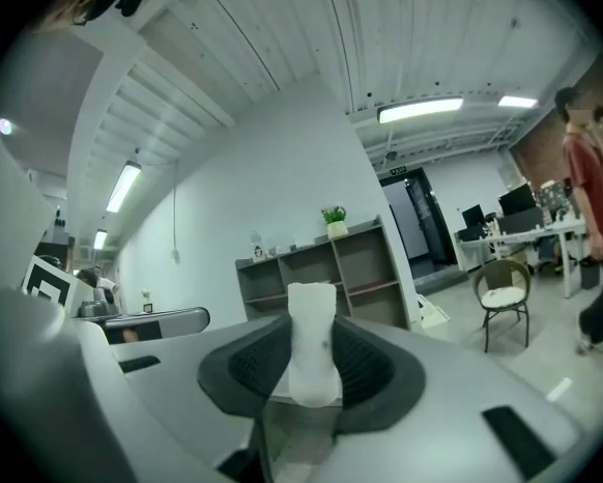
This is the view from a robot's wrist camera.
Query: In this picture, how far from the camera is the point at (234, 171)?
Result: Approximately 1206 millimeters.
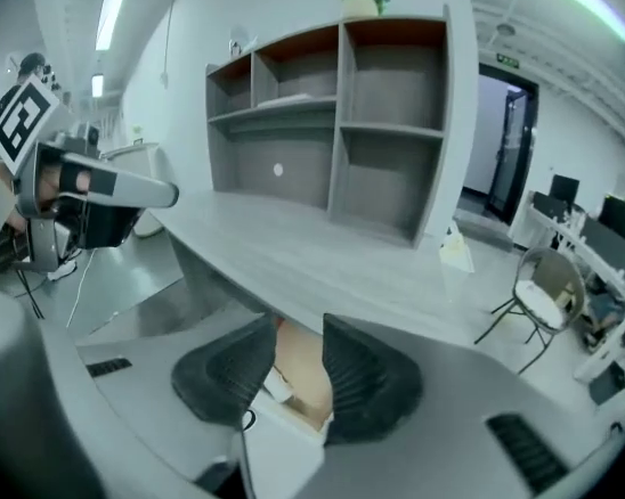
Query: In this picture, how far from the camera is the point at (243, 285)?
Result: Approximately 278 millimeters.
